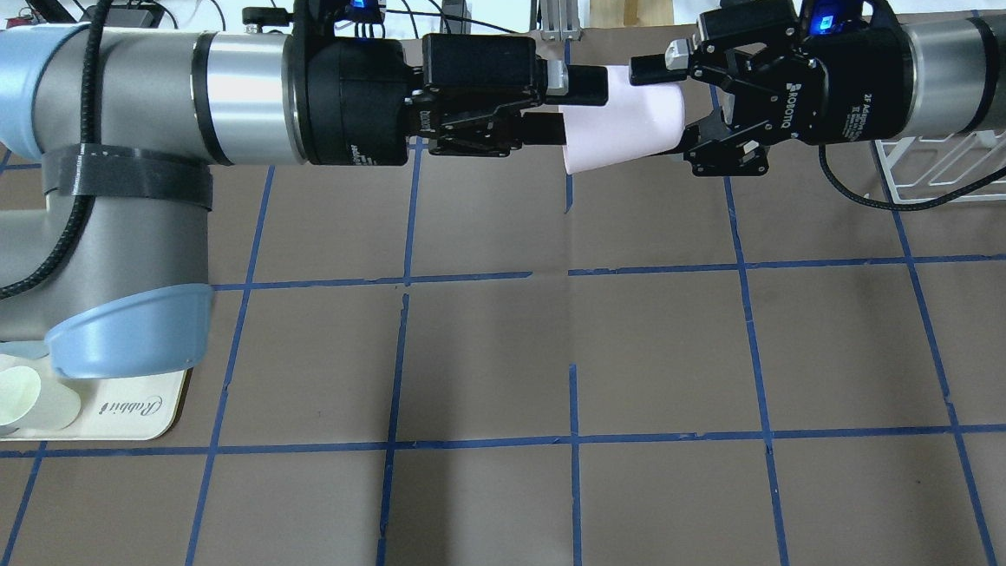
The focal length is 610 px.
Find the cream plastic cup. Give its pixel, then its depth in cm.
(20, 386), 80.4 cm
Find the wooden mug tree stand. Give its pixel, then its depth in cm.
(630, 6), 114.1 cm
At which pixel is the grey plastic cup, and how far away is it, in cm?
(59, 405), 79.7 cm
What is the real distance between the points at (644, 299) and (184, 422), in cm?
65.6
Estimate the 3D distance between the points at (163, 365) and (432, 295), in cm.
55.6
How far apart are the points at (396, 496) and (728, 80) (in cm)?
63.2
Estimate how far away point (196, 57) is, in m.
0.320
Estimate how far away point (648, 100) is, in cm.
40.9
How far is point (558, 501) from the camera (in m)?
0.757
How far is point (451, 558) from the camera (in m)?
0.736
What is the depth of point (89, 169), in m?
0.303
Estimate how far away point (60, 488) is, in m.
0.800
